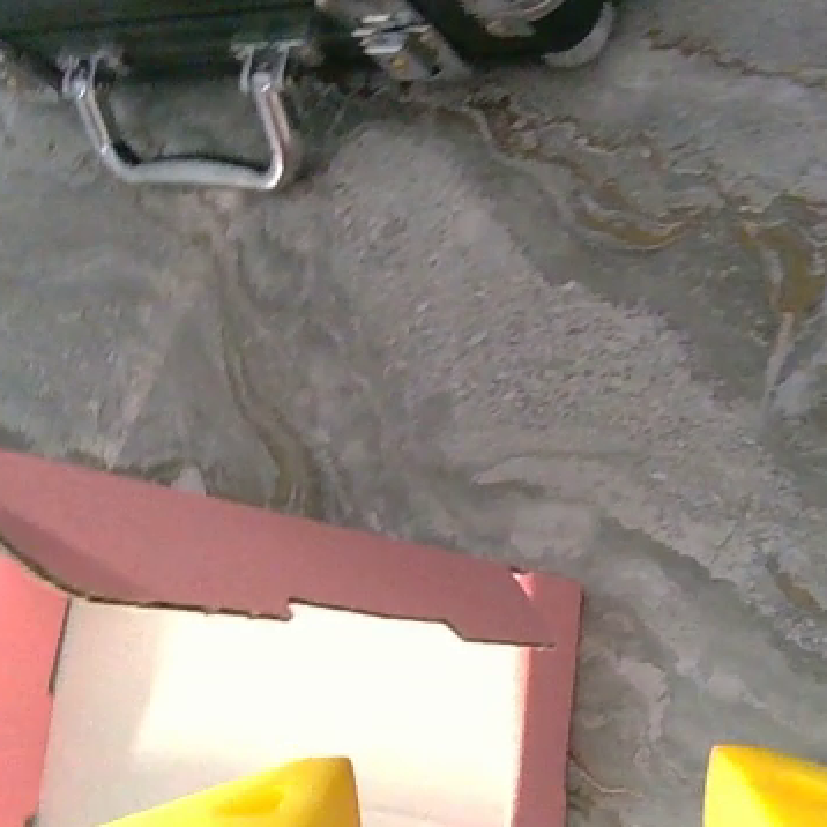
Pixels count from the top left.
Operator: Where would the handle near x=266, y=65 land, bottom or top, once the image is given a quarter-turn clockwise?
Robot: Top
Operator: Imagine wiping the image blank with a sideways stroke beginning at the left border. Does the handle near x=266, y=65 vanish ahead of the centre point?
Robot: Yes
